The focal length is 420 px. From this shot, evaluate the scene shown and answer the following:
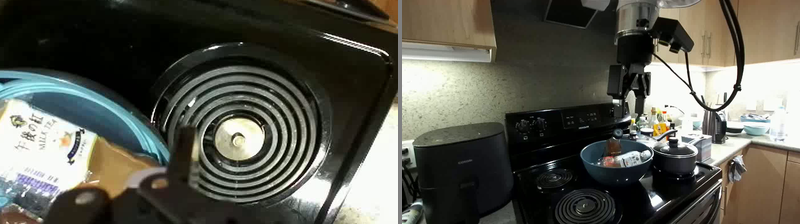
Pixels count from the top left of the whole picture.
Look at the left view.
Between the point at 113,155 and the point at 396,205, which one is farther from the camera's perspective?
the point at 396,205

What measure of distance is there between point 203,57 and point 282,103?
0.354 ft

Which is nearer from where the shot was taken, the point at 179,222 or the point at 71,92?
the point at 179,222

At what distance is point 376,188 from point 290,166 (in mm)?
179

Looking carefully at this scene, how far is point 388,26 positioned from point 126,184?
337 mm

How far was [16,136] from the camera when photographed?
1.249ft

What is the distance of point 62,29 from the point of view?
0.463 meters

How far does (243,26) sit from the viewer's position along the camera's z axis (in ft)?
1.499

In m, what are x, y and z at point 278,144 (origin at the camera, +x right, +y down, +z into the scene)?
(0.098, 0.041, 0.516)

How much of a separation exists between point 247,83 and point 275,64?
0.126ft

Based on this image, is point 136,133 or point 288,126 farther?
point 288,126

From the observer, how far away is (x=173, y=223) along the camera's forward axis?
101mm

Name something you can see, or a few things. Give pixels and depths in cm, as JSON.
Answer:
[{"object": "coil burner", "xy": [239, 140], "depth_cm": 50.9}]

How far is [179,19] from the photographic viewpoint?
1.495ft

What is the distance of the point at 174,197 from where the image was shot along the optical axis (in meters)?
0.112

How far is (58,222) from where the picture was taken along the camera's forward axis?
10.2 centimetres

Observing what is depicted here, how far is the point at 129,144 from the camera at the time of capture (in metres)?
0.474

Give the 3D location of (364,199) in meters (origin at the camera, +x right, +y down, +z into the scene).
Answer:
(0.253, 0.134, 0.626)
